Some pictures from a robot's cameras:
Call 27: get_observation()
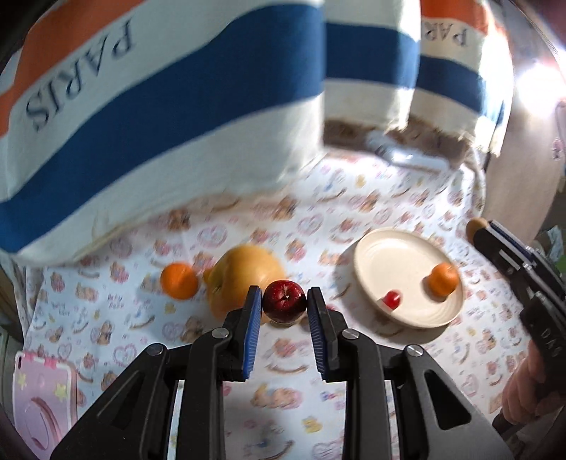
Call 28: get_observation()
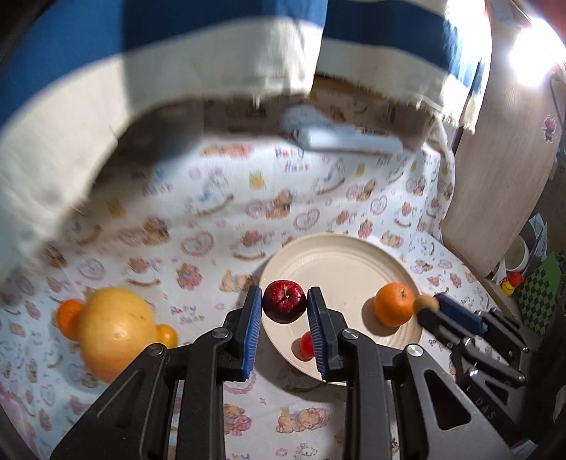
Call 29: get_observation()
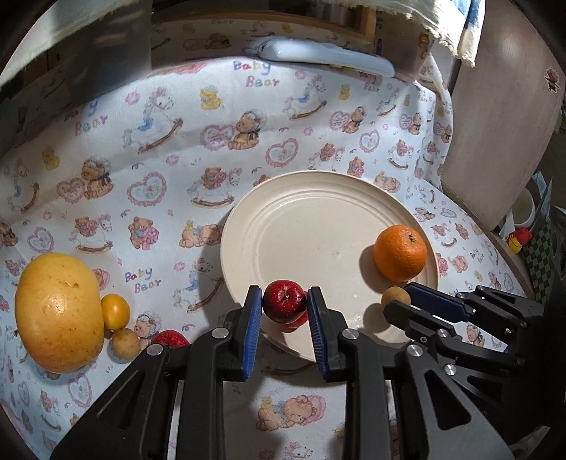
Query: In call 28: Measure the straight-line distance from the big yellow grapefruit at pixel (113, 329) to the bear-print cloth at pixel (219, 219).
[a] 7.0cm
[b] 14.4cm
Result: b
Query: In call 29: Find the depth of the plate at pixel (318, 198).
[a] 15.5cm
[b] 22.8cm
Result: b
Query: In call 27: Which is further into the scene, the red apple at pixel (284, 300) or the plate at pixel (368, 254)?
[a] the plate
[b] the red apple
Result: a
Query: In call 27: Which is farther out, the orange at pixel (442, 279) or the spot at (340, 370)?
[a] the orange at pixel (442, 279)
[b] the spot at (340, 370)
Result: a
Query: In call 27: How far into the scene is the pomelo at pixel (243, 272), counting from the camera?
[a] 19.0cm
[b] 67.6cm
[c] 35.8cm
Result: a
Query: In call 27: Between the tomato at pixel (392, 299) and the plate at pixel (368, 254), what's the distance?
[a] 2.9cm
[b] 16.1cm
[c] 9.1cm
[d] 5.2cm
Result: c
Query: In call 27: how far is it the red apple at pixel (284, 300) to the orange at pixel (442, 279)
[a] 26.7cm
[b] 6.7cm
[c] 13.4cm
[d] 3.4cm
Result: a
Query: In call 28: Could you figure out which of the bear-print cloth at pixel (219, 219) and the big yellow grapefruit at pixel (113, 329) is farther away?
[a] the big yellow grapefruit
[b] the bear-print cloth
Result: b
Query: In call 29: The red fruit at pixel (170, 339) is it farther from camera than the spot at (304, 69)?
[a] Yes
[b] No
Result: b
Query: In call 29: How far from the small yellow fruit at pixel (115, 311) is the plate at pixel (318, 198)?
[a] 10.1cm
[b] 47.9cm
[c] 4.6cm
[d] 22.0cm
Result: d
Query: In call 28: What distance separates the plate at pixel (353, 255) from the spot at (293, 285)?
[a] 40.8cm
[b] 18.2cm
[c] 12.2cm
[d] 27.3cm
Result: b
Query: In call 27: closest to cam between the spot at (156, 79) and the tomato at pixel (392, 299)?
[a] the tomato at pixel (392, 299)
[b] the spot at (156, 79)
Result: b
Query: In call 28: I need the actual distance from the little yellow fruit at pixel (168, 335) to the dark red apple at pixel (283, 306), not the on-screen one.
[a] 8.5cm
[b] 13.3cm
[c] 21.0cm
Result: b
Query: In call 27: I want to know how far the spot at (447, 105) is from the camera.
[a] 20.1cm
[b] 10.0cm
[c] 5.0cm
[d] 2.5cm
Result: a
